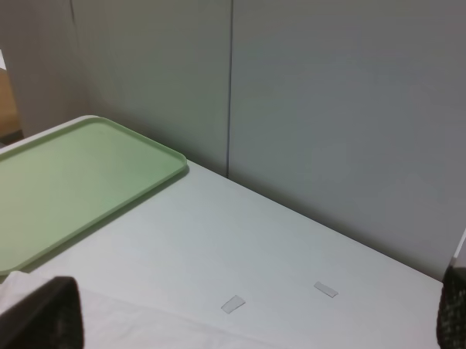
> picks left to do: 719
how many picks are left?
There are 719 picks left.
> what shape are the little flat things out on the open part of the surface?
small rectangles
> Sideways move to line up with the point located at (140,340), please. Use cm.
12 cm left
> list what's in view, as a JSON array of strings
["green tray", "white tabletop", "grey partition panels", "two small grey pieces", "white cloth-like sheet", "black gripper fingers"]
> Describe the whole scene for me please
A white work surface is backed by tall grey panels, with a shallow green tray over on the left. Two small flat grey pieces or marks are on the surface, and what looks like a white cloth lies along the bottom. Dark gripper fingers show at the lower corners.
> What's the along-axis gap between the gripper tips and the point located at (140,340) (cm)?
~31 cm
